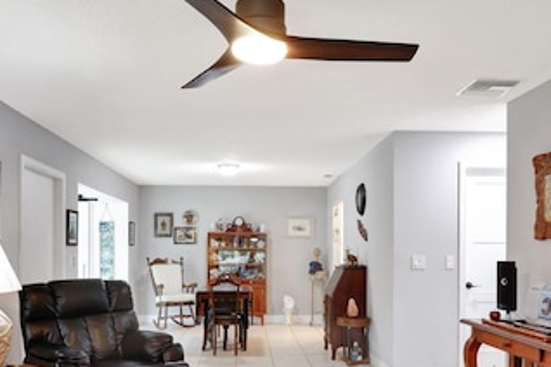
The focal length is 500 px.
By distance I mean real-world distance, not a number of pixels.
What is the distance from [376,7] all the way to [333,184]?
19.1 ft

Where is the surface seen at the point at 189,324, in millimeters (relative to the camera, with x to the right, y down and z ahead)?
(-1378, 2274, 7766)

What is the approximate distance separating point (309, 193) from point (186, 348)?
3758 mm

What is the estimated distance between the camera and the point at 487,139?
15.9 ft

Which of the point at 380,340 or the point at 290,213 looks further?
the point at 290,213

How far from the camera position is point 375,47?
2012 millimetres

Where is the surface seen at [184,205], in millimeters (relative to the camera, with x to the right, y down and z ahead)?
(-1572, 407, 8628)

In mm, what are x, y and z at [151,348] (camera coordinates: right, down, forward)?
(-922, 1233, 3569)

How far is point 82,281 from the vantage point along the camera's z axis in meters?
3.93

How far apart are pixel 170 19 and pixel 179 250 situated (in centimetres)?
644

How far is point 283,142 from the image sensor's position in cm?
525

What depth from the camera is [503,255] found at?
15.6 ft

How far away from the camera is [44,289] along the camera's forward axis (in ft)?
11.8

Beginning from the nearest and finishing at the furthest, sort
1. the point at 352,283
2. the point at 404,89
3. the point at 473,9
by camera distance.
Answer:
the point at 473,9 → the point at 404,89 → the point at 352,283

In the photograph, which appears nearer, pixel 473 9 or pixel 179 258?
pixel 473 9

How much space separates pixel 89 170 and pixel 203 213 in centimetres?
297

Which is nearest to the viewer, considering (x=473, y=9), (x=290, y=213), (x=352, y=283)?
(x=473, y=9)

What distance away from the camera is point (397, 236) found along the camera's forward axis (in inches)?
183

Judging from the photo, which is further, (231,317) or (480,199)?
(231,317)

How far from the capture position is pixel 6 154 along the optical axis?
389 cm

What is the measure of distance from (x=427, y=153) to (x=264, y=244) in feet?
14.1

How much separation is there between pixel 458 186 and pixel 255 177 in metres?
3.58

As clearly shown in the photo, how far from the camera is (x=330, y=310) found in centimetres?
570
